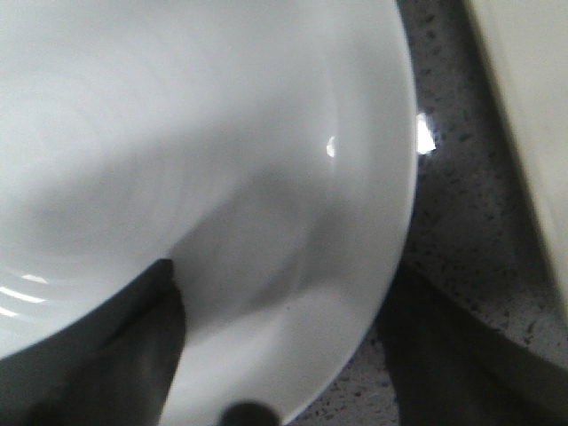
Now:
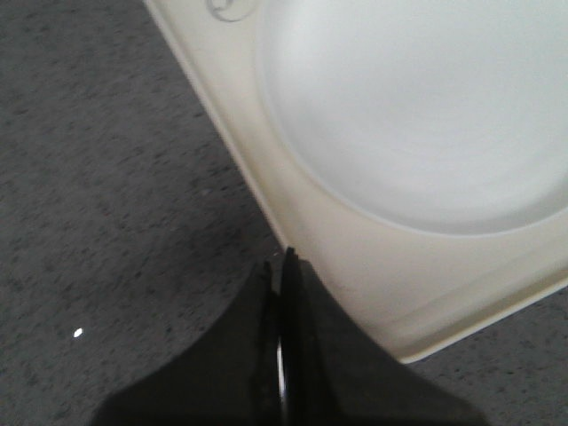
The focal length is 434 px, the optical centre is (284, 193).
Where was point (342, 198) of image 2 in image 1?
out of view
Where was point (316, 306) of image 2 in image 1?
on the gripper
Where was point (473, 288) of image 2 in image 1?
out of view
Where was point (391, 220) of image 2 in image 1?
out of view
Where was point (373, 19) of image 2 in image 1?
out of view
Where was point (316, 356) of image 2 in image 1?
on the gripper
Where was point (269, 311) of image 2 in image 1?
on the gripper
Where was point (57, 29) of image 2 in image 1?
out of view
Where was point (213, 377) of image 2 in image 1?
on the gripper
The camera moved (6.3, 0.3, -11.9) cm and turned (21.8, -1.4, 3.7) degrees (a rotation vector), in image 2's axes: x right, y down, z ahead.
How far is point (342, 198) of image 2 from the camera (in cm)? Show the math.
Same point in image 1: out of view, so can't triangulate
Depth ~ 21.4 cm
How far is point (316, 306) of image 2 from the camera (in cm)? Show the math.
Same point in image 1: it moves with the camera, so can't triangulate
Depth ~ 9.2 cm
